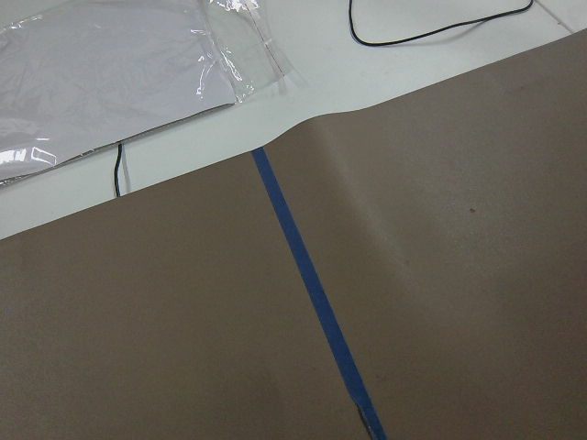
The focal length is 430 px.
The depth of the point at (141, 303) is 29 centimetres.
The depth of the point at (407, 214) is 30 centimetres.
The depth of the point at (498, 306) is 26 centimetres.
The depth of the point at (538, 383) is 24 centimetres.
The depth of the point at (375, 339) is 26 centimetres.
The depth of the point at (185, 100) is 53 centimetres.
